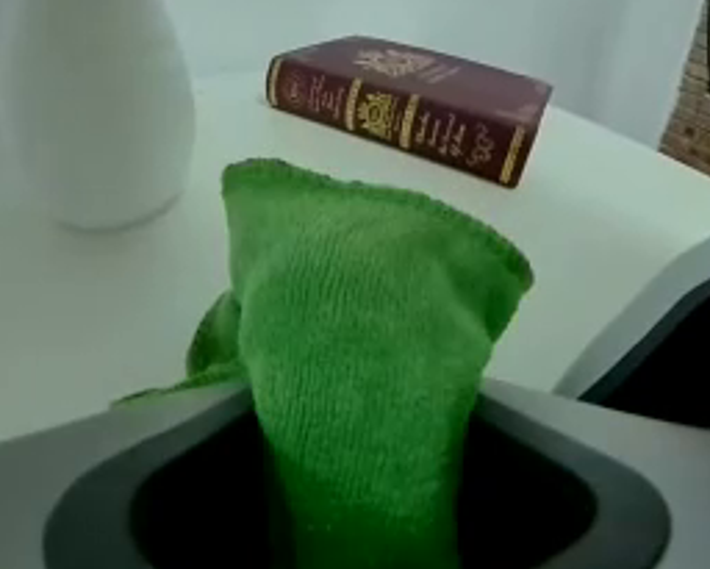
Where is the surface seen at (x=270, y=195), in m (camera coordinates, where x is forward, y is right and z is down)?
(0.102, -0.021, -0.022)

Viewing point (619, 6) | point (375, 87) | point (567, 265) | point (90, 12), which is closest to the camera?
point (90, 12)

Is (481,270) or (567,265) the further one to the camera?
(567,265)

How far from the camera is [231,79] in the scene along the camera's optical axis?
386mm

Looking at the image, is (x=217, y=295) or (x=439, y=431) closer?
(x=439, y=431)

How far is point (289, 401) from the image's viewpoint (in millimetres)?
91

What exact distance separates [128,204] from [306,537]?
0.173 metres

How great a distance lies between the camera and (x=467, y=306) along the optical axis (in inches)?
4.05

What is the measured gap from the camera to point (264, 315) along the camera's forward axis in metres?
0.095

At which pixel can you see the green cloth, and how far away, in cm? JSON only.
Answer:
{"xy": [370, 315], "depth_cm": 9.1}

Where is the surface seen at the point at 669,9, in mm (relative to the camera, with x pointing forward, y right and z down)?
(1069, 1149, -908)

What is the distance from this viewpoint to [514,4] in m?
0.636

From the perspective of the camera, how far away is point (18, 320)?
0.498ft

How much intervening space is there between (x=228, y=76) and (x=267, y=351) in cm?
39.1

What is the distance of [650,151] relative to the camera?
36.5cm

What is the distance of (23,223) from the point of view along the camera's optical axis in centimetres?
19.1

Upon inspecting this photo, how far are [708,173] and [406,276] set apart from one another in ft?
6.142

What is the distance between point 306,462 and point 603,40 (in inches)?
53.60
